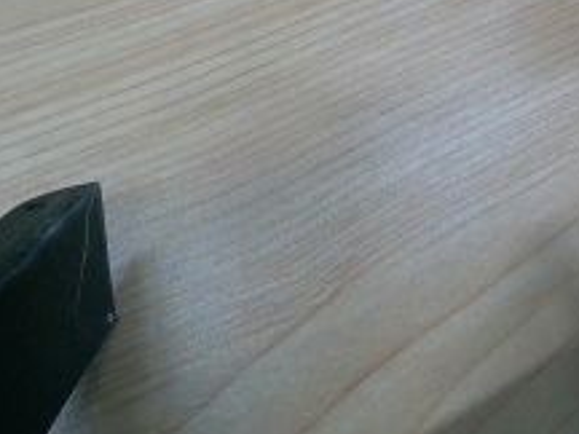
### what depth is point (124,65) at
The camera is 4.9 in from point (124,65).

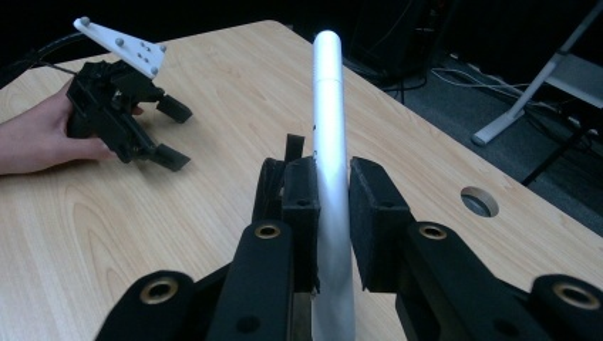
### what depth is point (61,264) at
The camera is 10.9 in from point (61,264).

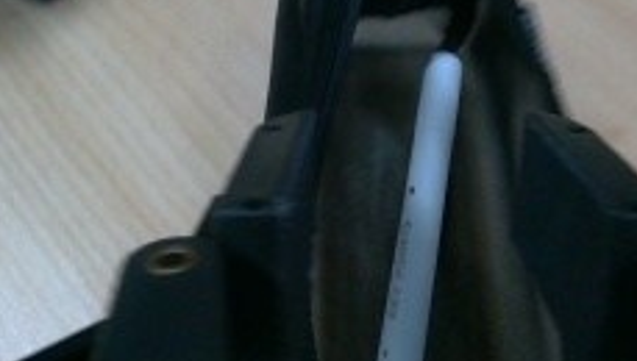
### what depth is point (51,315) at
The camera is 7.7 in from point (51,315).

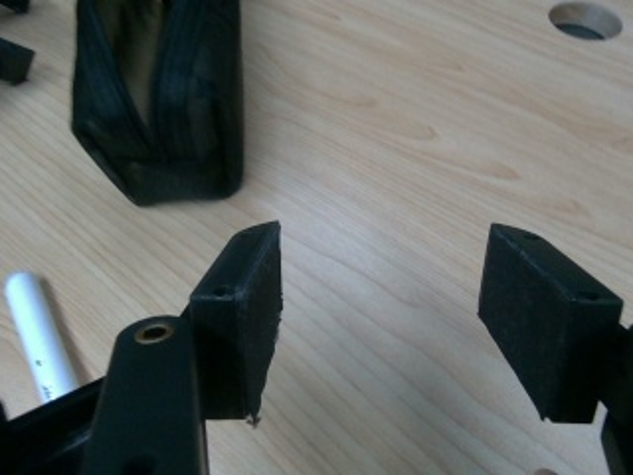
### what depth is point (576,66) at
The camera is 10.6 in from point (576,66).

